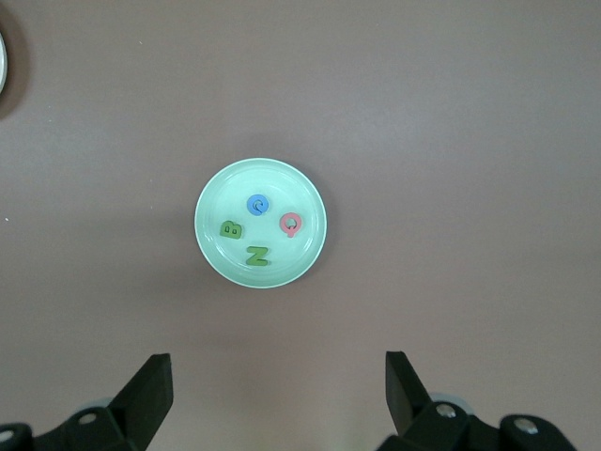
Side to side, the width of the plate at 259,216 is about 19.8cm.
